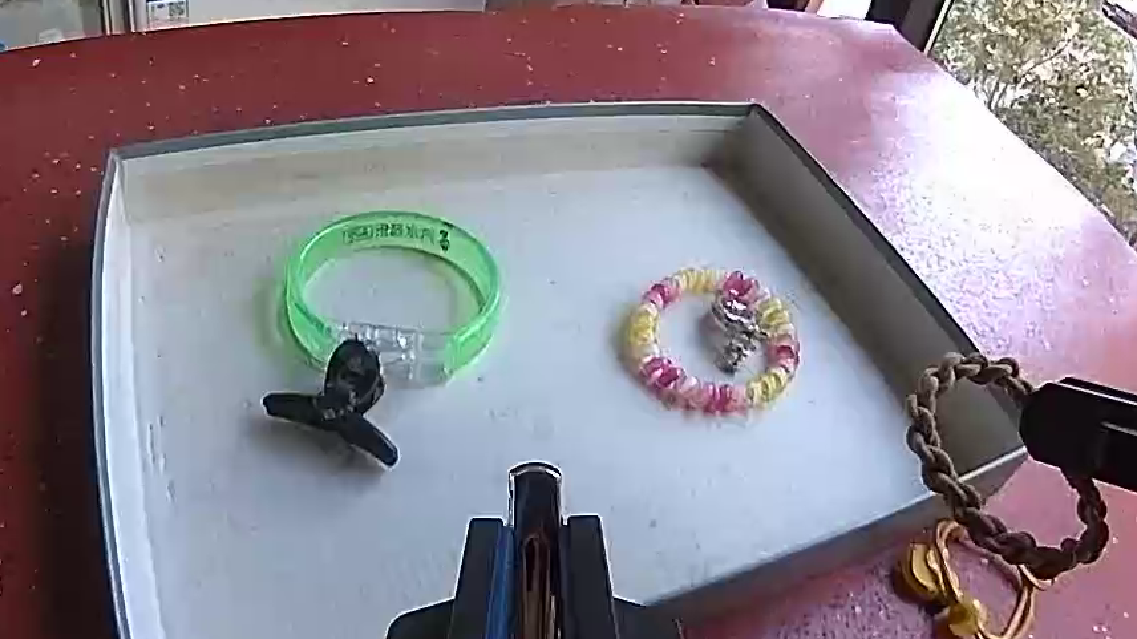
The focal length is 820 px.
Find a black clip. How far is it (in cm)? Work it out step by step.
Pixel: (355, 384)
Edges: (329, 433), (367, 346)
Size in pixels = √((367 − 329)² + (433 − 346)²) = 95 px
Real size ≈ 2.9 cm
Distance = focal length × real size ÷ size in pixels = 820 × 2.9 ÷ 95 = 25.0 cm
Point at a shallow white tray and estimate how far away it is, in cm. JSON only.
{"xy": [266, 558], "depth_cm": 21.4}
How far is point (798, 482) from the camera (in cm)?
26.3
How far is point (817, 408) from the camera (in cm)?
28.8
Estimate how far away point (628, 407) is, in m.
0.274
